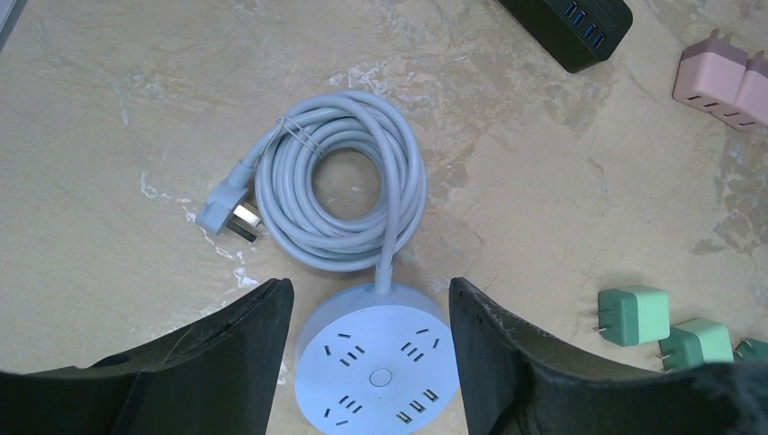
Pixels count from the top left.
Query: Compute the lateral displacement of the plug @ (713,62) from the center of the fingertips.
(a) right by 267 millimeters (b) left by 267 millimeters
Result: a
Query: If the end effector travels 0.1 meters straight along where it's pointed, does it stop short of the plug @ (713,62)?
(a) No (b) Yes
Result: b
